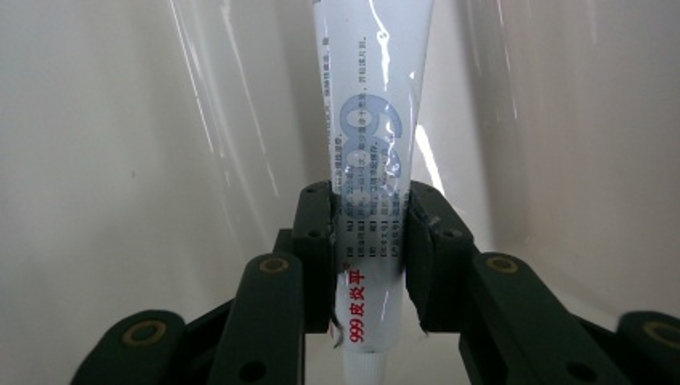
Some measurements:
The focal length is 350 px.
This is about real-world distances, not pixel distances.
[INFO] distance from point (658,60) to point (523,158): 8 cm
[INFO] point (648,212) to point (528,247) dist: 6 cm
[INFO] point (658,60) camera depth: 16 cm
